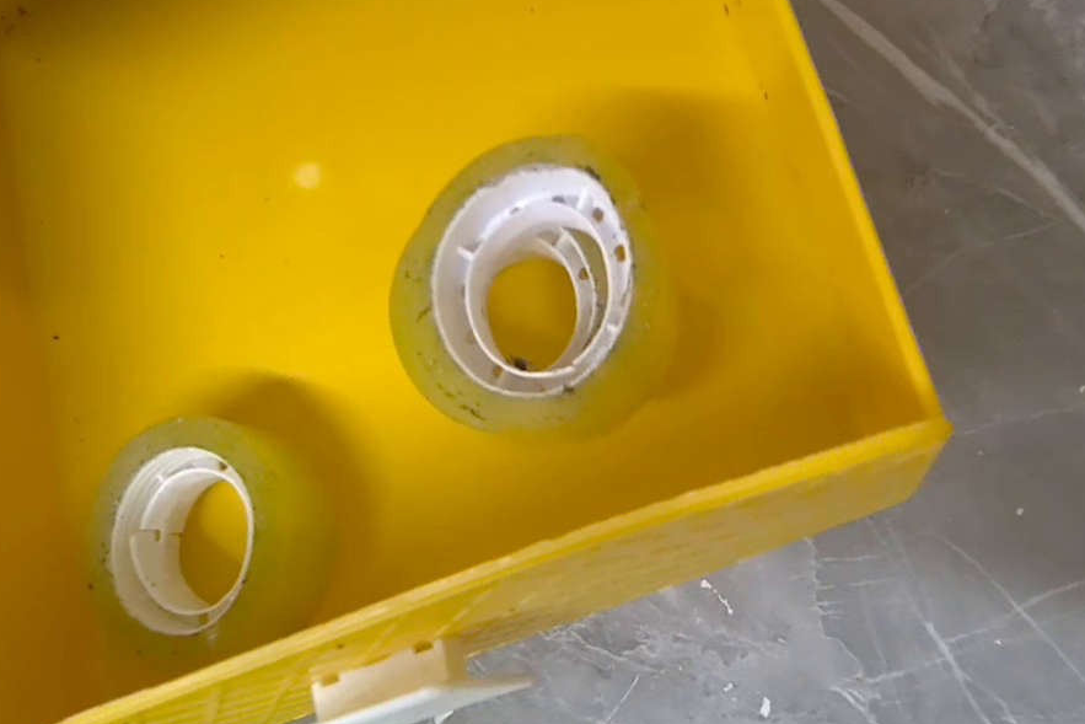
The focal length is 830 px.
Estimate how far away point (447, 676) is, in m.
0.125
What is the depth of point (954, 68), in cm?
24.0
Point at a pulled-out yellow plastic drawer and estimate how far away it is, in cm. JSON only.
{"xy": [78, 209], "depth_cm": 20.2}
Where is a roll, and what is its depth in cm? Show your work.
Location: (536, 199)
Endpoints: (476, 159), (578, 437)
Size in pixels = √((578 - 476)² + (437 - 159)²) = 296 px
True size ≈ 5.1 cm
Distance from the camera = focal length × true size / size in pixels = 830 × 5.1 / 296 = 14.3 cm
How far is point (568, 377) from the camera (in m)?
0.147
